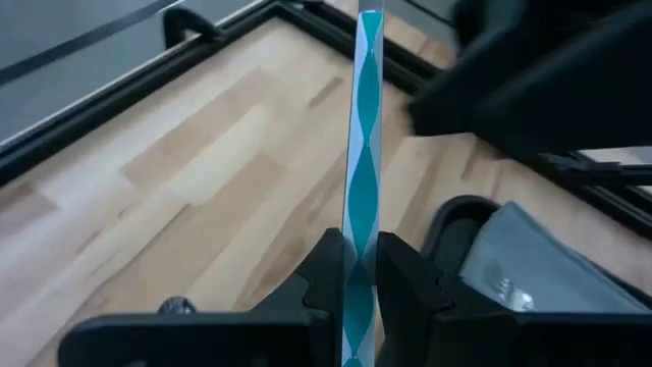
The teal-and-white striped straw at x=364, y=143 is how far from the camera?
9.4 centimeters.

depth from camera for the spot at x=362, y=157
9.4 centimeters.

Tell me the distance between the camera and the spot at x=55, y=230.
27.4 centimeters.

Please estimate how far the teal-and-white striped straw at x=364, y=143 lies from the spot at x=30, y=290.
29.8 centimeters.

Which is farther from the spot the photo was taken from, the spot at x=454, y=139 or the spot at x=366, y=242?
The spot at x=454, y=139.

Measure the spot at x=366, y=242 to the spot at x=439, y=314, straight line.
3.9 centimeters.

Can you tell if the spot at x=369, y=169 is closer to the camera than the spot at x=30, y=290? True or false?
True.

